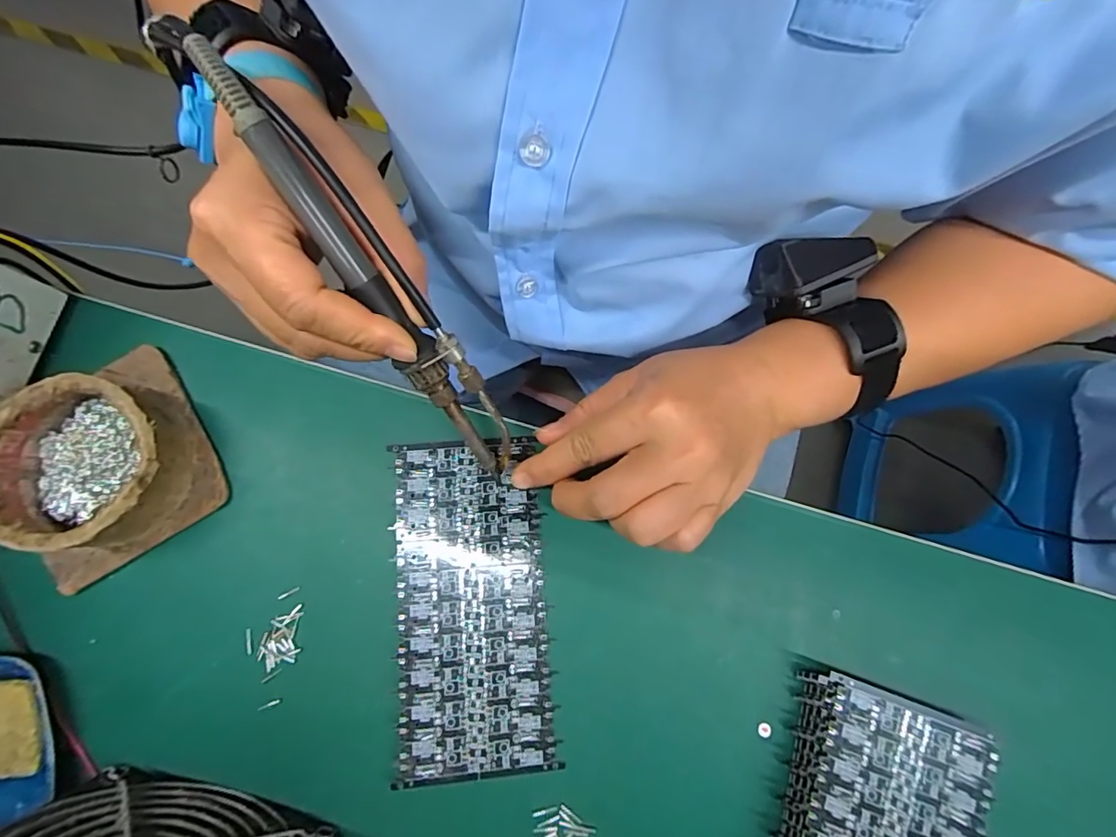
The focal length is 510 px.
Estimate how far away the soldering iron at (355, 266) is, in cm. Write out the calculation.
Opposite edges: (202, 38), (507, 471)
Actual size parallel to the image plane: about 22.5 cm
Apparent size = sqrt((507 - 202)^2 + (471 - 38)^2) = 530 px
Distance from the camera = focal length * actual size / apparent size = 510 * 22.5 / 530 = 21.7 cm
